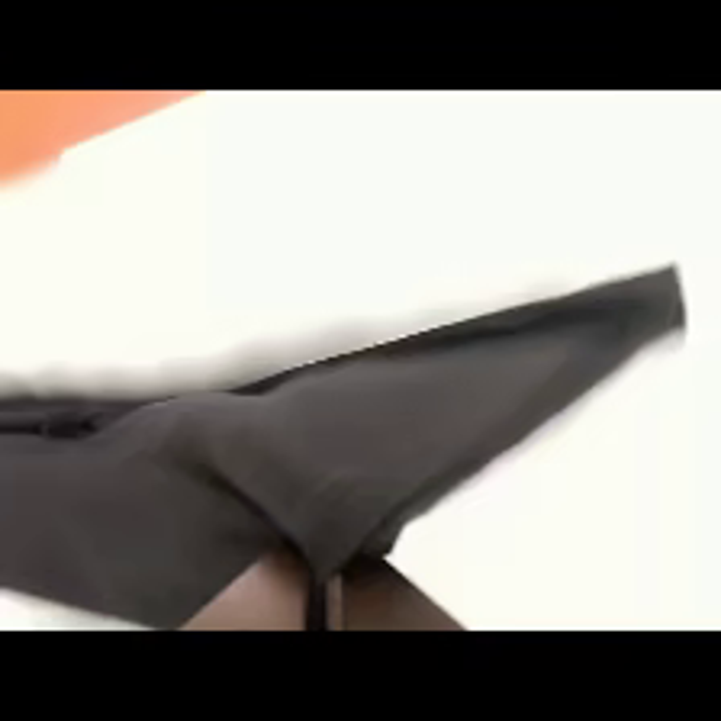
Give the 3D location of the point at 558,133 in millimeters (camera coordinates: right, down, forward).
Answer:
(143, -156, 432)

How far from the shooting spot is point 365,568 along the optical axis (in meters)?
0.166

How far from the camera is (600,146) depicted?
424mm

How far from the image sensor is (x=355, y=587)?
155 mm

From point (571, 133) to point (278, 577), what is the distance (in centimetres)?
36.8

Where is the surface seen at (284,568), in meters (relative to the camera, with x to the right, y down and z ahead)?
(-0.006, 0.037, 0.165)

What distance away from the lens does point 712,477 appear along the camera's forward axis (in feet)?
1.340

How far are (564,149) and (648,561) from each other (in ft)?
0.794

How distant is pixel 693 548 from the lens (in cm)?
40.9

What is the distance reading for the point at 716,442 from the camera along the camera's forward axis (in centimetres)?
40.9

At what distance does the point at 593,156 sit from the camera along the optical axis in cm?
42.5

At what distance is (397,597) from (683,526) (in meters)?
0.330

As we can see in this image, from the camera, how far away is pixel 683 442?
1.367 ft

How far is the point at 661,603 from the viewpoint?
0.413 m

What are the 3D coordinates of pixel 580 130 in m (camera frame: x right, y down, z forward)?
(0.155, -0.156, 0.428)
